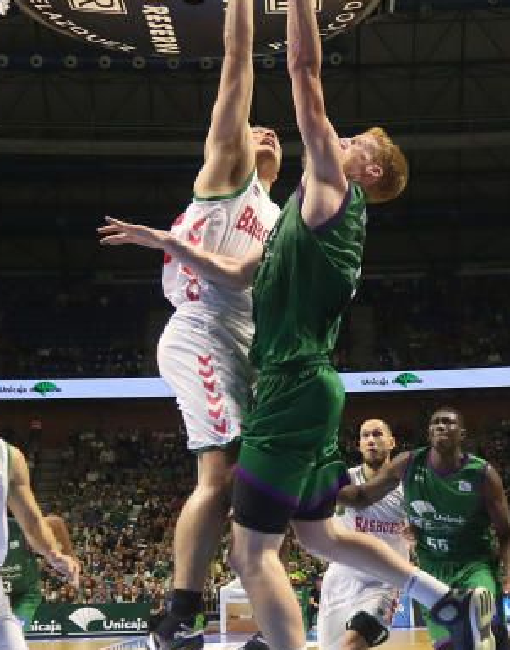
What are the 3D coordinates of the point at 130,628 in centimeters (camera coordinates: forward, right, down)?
(2316, -256, 626)

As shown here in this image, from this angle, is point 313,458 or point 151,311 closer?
point 313,458

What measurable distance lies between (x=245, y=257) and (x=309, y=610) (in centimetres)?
1831

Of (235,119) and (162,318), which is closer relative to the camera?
(235,119)

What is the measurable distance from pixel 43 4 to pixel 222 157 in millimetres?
5344

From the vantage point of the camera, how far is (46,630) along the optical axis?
22758 mm

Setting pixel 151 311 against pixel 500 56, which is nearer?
pixel 500 56

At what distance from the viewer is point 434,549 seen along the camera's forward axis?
23.5 feet

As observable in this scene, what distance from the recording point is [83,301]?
35870 millimetres

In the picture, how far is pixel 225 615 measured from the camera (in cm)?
2136

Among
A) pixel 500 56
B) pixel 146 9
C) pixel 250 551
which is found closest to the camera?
pixel 250 551

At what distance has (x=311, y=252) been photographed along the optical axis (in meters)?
4.01

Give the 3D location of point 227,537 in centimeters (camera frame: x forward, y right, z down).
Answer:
(2421, -60, 456)

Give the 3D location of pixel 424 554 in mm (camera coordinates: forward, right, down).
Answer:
(7275, 1093, 1479)

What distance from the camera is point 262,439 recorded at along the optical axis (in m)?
3.98

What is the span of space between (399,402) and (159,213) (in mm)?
9144

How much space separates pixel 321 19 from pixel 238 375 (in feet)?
18.9

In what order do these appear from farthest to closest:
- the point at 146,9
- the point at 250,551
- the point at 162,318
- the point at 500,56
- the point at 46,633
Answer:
the point at 162,318 > the point at 500,56 > the point at 46,633 > the point at 146,9 > the point at 250,551

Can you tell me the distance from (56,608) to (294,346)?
66.3 feet

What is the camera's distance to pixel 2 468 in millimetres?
6127

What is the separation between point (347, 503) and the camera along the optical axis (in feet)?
18.3

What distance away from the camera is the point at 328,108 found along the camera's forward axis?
2893 centimetres

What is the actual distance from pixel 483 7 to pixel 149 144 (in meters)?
8.72
